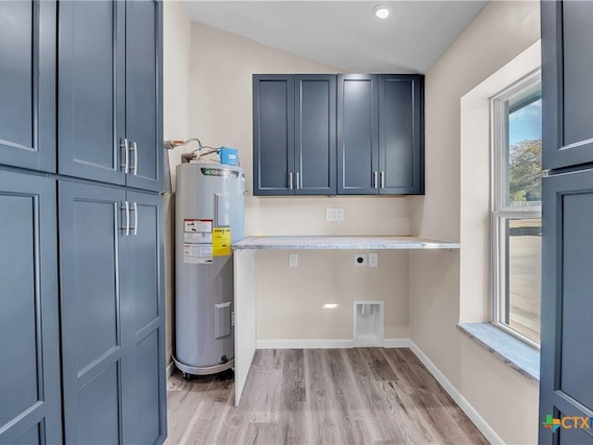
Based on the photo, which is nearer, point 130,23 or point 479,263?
point 130,23

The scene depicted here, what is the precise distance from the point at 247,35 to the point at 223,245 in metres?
1.85

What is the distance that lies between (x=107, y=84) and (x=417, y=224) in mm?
2365

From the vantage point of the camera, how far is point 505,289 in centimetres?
169

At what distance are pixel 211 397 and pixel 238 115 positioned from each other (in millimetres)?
2263

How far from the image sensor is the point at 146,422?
1.21 metres

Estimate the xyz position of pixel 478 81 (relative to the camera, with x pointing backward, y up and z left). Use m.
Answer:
(-1.61, 0.83, -1.07)

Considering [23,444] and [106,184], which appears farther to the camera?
[106,184]

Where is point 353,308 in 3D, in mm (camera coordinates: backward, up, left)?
(-2581, -814, -541)

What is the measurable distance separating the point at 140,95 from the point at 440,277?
2.15m

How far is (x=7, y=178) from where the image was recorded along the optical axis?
625mm

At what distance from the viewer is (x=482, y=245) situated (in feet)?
5.81

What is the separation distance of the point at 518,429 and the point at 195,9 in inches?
136

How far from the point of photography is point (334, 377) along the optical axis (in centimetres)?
209

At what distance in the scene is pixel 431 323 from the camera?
216 cm

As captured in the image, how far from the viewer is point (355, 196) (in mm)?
2422

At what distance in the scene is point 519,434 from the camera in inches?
51.5

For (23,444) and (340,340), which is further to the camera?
(340,340)

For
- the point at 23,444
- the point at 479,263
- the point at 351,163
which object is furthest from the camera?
the point at 351,163

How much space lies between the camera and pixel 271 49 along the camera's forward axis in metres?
2.48

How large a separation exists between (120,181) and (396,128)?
2.06m

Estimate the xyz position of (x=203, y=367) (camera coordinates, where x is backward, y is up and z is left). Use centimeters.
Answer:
(-201, -106, 68)

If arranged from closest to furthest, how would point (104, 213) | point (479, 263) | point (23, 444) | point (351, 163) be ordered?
1. point (23, 444)
2. point (104, 213)
3. point (479, 263)
4. point (351, 163)
